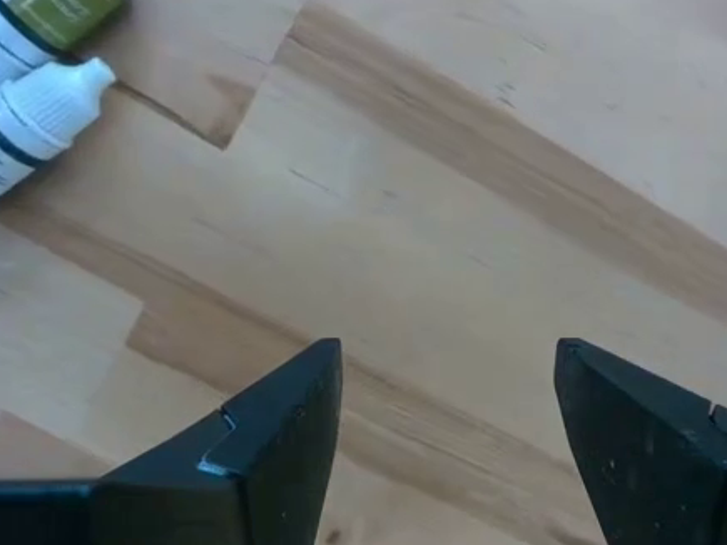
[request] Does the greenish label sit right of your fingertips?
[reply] Nope
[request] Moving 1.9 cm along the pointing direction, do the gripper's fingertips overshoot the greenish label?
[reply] Nope
